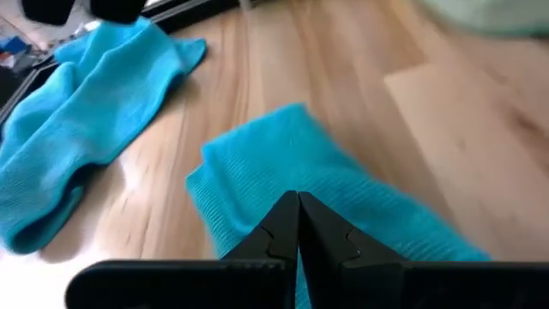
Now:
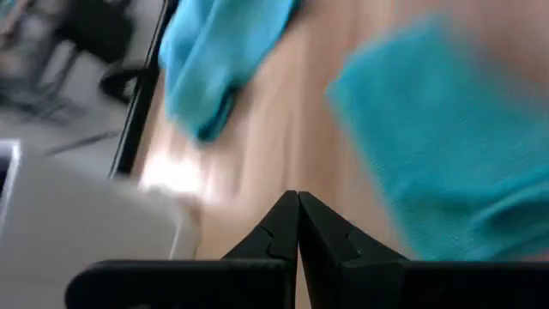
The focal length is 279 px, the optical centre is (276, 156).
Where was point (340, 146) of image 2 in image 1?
[201, 253]
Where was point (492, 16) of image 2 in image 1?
[352, 115]
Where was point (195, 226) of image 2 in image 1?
out of view
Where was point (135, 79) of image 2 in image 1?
out of view
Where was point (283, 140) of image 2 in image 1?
[136, 243]
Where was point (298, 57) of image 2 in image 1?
[171, 142]
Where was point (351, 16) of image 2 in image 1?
[229, 103]
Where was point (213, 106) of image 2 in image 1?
[52, 196]
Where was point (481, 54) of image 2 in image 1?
[346, 150]
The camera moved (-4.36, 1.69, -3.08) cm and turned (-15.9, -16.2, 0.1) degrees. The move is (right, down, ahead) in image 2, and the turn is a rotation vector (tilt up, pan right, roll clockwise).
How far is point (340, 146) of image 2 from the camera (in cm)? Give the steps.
In image 1: (201, 253)
Lens distortion: small
Corrected for the turn = (201, 253) rotated by (15.9, 16.2, -0.1) degrees = (284, 170)
Shift in x = 284 − 340 = -56 px
Pixels from centre = 284 − 276 = 8 px
Depth = (focal length × move right − pixels from centre × move ahead) / shift = (279 × (-4.36) − 8 × (-3.08)) / (-56) = (-1216.44 − (-24.64)) / (-56) = -1191.8 / (-56) = 21.3 cm
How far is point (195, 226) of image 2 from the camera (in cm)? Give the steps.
In image 1: out of view, so can't triangulate
Estimated depth ≈ 25.9 cm
